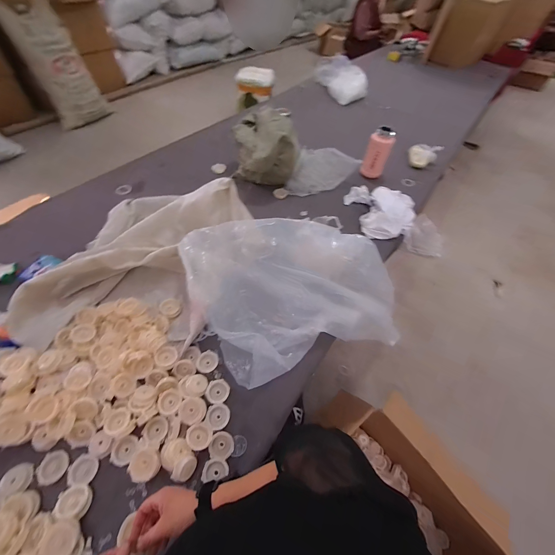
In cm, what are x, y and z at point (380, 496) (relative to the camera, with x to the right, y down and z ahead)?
(11.0, 23.4, 28.0)

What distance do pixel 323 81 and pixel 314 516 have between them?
2.52m

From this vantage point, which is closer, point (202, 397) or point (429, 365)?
point (202, 397)

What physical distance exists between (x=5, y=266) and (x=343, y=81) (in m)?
2.29

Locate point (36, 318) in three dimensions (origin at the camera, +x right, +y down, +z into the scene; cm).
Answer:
(-63.7, 10.9, 69.5)

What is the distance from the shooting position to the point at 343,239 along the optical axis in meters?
0.84

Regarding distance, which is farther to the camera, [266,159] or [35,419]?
[266,159]

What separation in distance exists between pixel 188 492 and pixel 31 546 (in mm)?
343

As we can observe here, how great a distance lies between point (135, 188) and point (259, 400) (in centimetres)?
100.0

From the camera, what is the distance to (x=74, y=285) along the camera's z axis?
0.76m

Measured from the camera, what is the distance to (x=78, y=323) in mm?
734

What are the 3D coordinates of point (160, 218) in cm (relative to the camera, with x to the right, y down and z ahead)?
(-37.8, -19.1, 84.7)

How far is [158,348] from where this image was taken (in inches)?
26.59

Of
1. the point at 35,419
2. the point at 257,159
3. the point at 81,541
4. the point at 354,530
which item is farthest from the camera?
the point at 257,159

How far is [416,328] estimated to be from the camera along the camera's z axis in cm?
207.5

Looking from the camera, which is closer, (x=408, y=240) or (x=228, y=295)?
(x=228, y=295)

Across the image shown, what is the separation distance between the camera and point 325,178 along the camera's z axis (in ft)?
3.96

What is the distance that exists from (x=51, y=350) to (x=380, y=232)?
109.1cm

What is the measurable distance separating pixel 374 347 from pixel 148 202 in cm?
133.2

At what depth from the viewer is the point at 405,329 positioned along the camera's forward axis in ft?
6.97

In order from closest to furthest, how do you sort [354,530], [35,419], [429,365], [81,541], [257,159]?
[354,530] → [81,541] → [35,419] → [257,159] → [429,365]

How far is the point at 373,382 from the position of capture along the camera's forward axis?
147.9 cm

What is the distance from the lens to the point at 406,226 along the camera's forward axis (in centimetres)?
107.8
